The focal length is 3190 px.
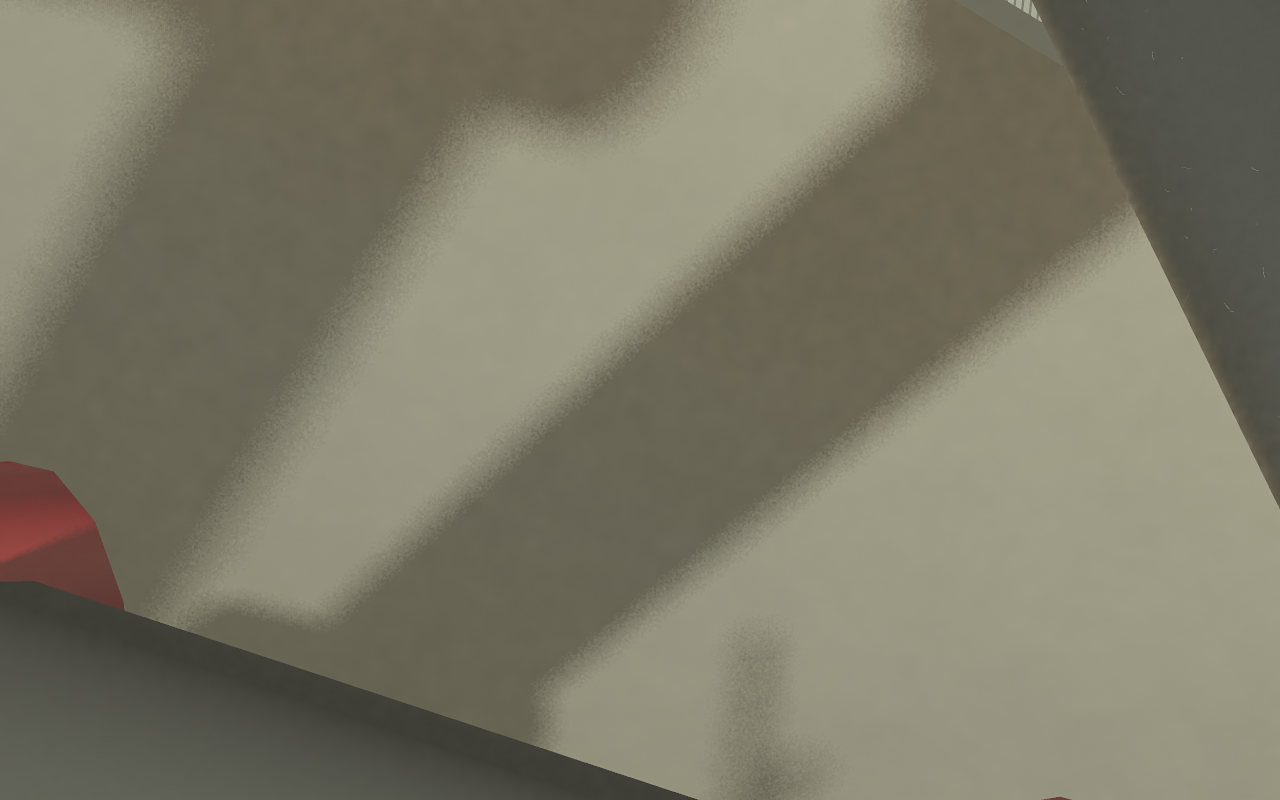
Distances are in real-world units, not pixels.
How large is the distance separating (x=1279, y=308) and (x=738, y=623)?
0.817m

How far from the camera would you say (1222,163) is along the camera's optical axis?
2.750 ft

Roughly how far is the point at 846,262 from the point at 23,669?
78.3cm

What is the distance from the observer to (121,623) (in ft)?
2.321

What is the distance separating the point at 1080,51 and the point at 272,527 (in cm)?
80.0

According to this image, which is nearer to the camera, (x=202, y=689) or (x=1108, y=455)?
(x=202, y=689)

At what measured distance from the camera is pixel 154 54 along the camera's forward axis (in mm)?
1405

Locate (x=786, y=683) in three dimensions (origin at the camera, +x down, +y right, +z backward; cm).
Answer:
(14.5, 7.5, -163.9)

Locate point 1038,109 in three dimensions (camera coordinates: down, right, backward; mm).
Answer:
(-123, 169, -1353)

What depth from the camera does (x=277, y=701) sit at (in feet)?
2.251

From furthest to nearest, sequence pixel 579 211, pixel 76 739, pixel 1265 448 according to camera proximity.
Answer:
pixel 579 211 > pixel 1265 448 > pixel 76 739

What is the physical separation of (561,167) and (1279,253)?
2.077ft

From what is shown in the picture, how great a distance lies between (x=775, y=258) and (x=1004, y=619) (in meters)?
0.255

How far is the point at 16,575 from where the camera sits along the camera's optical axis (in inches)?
28.34

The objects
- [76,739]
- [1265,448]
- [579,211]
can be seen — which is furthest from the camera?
[579,211]

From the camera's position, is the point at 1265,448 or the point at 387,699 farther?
the point at 1265,448

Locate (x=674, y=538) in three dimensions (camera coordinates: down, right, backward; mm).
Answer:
(68, 17, -1574)

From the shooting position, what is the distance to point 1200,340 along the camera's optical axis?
2.801ft

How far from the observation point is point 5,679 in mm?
689

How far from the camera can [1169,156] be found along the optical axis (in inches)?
33.57

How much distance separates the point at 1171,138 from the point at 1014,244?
0.555 meters

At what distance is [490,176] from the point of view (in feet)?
4.676
